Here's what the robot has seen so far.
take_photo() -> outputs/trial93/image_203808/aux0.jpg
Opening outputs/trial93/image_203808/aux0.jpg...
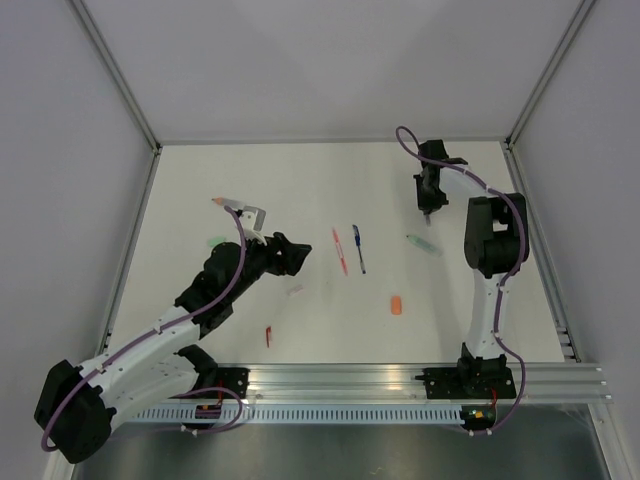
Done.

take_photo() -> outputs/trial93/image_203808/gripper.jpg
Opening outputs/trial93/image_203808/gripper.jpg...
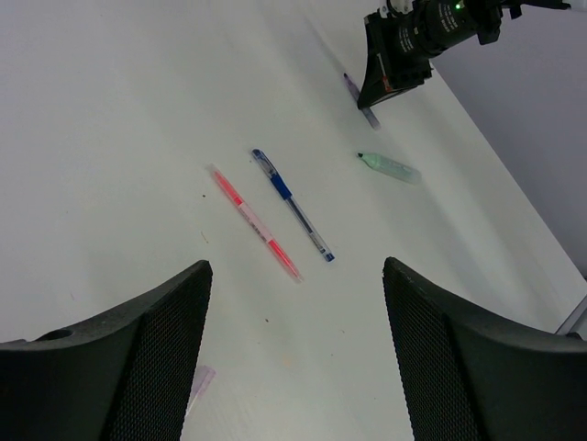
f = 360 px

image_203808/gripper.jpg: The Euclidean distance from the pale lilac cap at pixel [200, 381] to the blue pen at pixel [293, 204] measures 20.2 cm.
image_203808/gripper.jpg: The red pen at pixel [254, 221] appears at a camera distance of 36.8 cm.
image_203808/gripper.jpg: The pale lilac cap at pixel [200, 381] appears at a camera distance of 28.7 cm.
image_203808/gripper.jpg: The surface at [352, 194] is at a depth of 45.4 cm.
